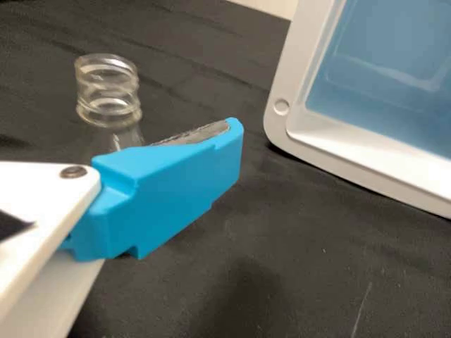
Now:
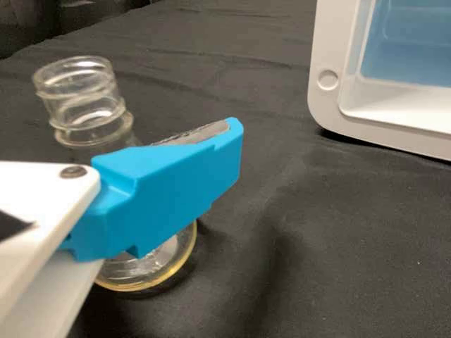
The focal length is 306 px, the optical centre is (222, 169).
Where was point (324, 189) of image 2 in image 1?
[266, 190]
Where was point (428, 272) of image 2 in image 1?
[329, 257]
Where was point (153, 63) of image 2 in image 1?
[126, 53]
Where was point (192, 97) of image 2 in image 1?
[162, 94]
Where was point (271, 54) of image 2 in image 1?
[235, 70]
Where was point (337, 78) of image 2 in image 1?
[288, 106]
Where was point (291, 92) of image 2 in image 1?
[249, 108]
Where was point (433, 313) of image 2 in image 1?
[328, 283]
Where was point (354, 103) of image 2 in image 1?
[297, 128]
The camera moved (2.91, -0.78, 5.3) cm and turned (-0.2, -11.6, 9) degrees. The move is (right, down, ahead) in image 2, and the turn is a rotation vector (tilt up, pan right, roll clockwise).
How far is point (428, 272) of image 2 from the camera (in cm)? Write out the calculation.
Same point in image 1: (329, 257)
Lens distortion: small
With the camera's turn undone = (329, 257) rotated by (0.2, 11.6, -9) degrees = (419, 240)
Parallax in y = 240 - 272 = -32 px
Pixels from centre = 240 - 169 = 71 px
Depth = (focal length * move down - pixels from centre * move ahead) / parallax = (306 * (-0.78) - 71 * 5.3) / (-32) = (-238.68 - 376.3) / (-32) = -614.98 / (-32) = 19.2 cm
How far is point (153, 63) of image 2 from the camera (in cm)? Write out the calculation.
Same point in image 1: (126, 53)
Lens distortion: small
With the camera's turn undone = (126, 53) rotated by (0.2, 11.6, -9) degrees = (175, 68)
Parallax in x = 175 - 153 = 22 px
Pixels from centre = 175 - 222 = -47 px
Depth = (focal length * move right - pixels from centre * move ahead) / parallax = (306 * 2.91 - (-47) * 5.3) / 22 = (890.46 - (-249.1)) / 22 = 1139.56 / 22 = 51.8 cm
